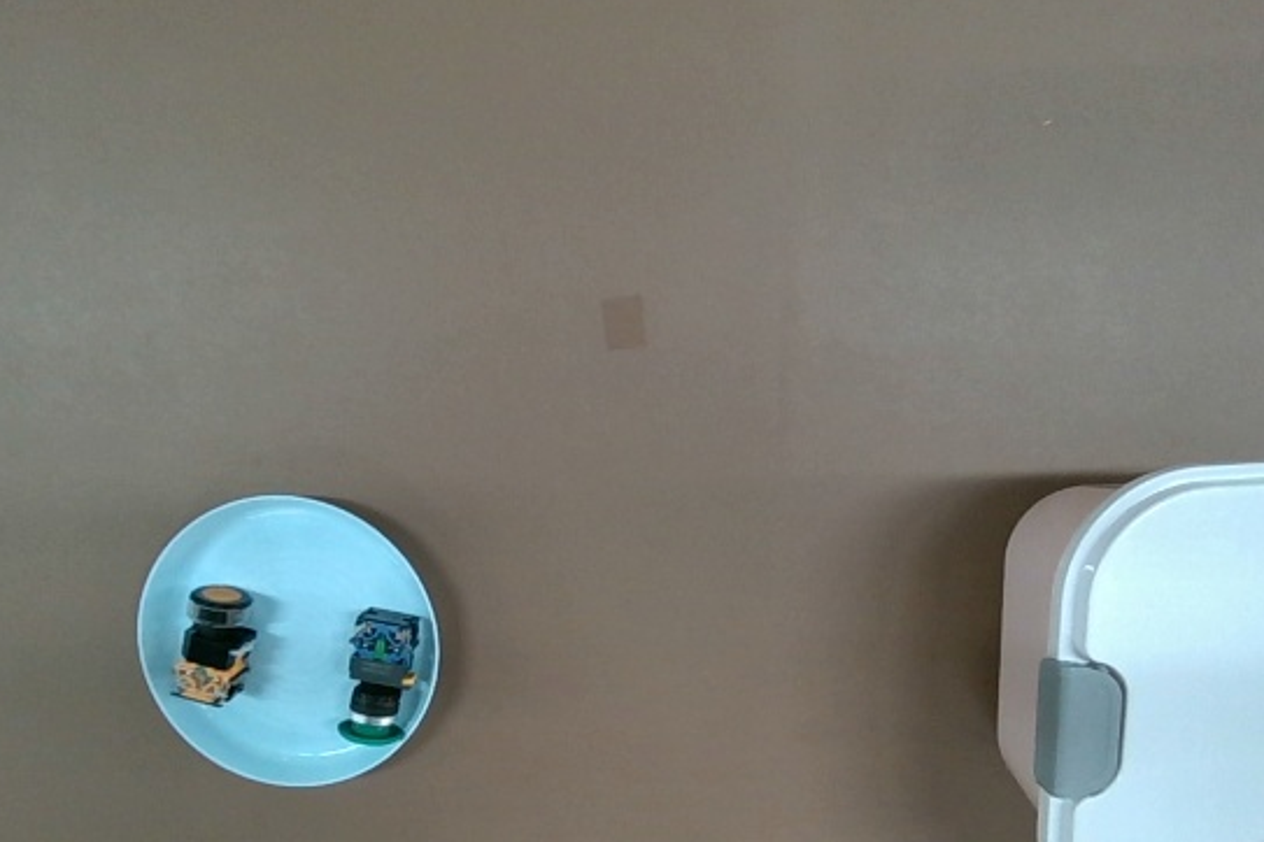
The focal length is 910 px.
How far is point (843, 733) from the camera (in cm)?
57.5
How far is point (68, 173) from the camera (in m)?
0.513
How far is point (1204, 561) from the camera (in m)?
0.393
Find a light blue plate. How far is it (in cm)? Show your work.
Location: (310, 559)
Edges: (180, 533), (397, 750)
Size in the image = sqrt((397 - 180)^2 + (750 - 533)^2) = 307 px
Actual size: about 18.5 cm
Depth = focal length * actual size / size in the image = 910 * 18.5 / 307 = 54.8 cm
